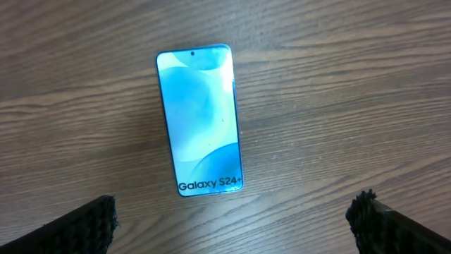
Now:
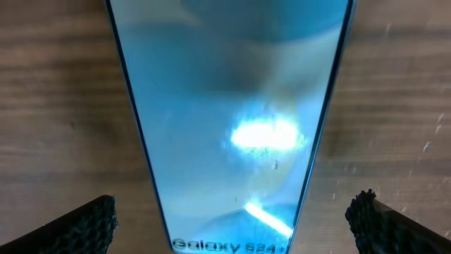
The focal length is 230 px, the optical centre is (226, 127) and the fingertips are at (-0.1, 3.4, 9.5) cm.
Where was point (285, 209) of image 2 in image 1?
[233, 146]
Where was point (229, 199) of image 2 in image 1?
[207, 145]
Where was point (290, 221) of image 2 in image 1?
[238, 156]
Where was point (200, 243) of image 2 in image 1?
[194, 184]
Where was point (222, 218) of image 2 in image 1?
[203, 160]
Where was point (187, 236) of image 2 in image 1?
[187, 179]
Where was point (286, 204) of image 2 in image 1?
[232, 143]
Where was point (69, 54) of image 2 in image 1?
[137, 84]
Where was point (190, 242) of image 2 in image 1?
[189, 184]
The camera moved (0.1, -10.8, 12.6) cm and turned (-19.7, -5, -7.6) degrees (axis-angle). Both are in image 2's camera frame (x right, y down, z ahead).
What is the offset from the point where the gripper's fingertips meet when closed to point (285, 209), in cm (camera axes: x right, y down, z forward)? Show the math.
Same point in image 1: (233, 146)
Lens distortion: small
Corrected for the turn = (233, 146) rotated by (19.7, 5, 7.6) degrees = (257, 68)
Shift in y = 68 − 209 = -141 px
Pixels from centre = 68 − 127 = -59 px
Depth = (focal length × move down − pixels from centre × move ahead) / shift = (230 × (-10.8) − (-59) × 12.6) / (-141) = (-2484 − (-743.4)) / (-141) = -1740.6 / (-141) = 12.3 cm
Right of the camera = (x − centre x) × depth / focal length = (285 − 226) × 12.3 / 230 = 3.2 cm
Down from the camera = (y − centre y) × depth / focal length = (209 − 127) × 12.3 / 230 = 4.4 cm
From the fingertips = (right, down, depth) − fingertips = (3.2, 4.4, 12.3) − (-0.1, 3.4, 9.5) = (3.3, 1.0, 2.8) cm
Would closing now pinch that exact spot? no
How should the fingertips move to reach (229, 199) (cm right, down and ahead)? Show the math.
Same point in image 1: (207, 145)
Lens distortion: small
Corrected for the turn = (207, 145) rotated by (19.7, 5, 7.6) degrees = (230, 63)
Shift in y = 63 − 199 = -136 px
Pixels from centre = 63 − 127 = -64 px
Depth = (focal length × move down − pixels from centre × move ahead) / shift = (230 × (-10.8) − (-64) × 12.6) / (-136) = (-2484 − (-806.4)) / (-136) = -1677.6 / (-136) = 12.3 cm
Right of the camera = (x − centre x) × depth / focal length = (229 − 226) × 12.3 / 230 = 0.2 cm
Down from the camera = (y − centre y) × depth / focal length = (199 − 127) × 12.3 / 230 = 3.9 cm
From the fingertips = (right, down, depth) − fingertips = (0.2, 3.9, 12.3) − (-0.1, 3.4, 9.5) = (0.3, 0.5, 2.8) cm
Would closing now pinch that exact spot? no
